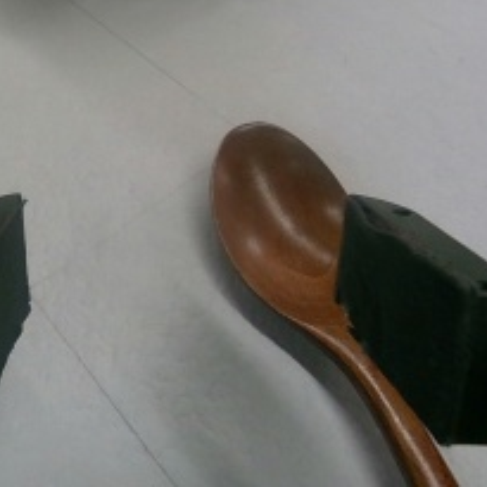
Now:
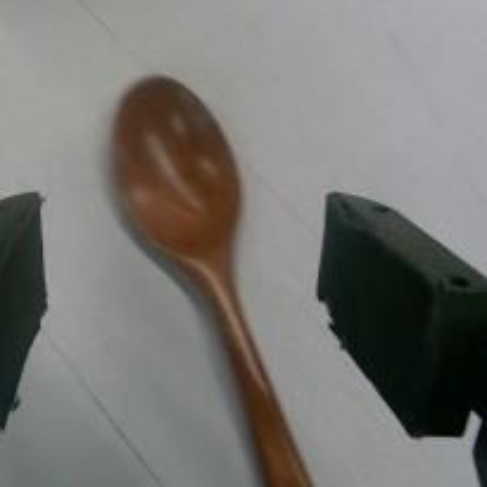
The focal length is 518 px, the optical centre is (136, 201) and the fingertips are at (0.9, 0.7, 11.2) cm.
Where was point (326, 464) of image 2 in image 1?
out of view
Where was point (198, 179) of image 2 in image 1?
[326, 230]
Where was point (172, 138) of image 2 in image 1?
[285, 185]
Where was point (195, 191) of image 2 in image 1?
[322, 243]
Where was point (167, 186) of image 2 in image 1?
[283, 237]
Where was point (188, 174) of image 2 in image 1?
[308, 225]
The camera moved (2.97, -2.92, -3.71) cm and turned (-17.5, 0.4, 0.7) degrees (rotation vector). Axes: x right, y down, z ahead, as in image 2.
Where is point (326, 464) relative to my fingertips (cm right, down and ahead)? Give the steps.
Match in image 1: out of view, so can't triangulate
Depth by eye ≈ 15.8 cm
Right of the camera = (x − centre x) × depth / focal length = (326 − 136) × 15.8 / 518 = 5.8 cm
Down from the camera = (y − centre y) × depth / focal length = (464 − 201) × 15.8 / 518 = 8.0 cm
From the fingertips = (right, down, depth) − fingertips = (5.8, 8.0, 15.8) − (0.9, 0.7, 11.2) = (4.9, 7.3, 4.6) cm
Between the fingers? no
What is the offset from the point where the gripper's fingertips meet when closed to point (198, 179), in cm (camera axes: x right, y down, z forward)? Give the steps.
Match in image 1: (326, 230)
Lens distortion: small
With the camera's turn undone = (326, 230) rotated by (17.5, -0.4, -0.7) degrees = (327, 67)
Shift in x = 327 − 198 = 129 px
Pixels from centre = 327 − 136 = 191 px
Depth = (focal length × move right − pixels from centre × move ahead) / shift = (518 × 2.97 − 191 × (-3.71)) / 129 = (1538.46 − (-708.61)) / 129 = 2247.07 / 129 = 17.4 cm
Right of the camera = (x − centre x) × depth / focal length = (198 − 136) × 17.4 / 518 = 2.1 cm
Down from the camera = (y − centre y) × depth / focal length = (179 − 201) × 17.4 / 518 = -0.7 cm
From the fingertips = (right, down, depth) − fingertips = (2.1, -0.7, 17.4) − (0.9, 0.7, 11.2) = (1.2, -1.4, 6.2) cm
Between the fingers? no
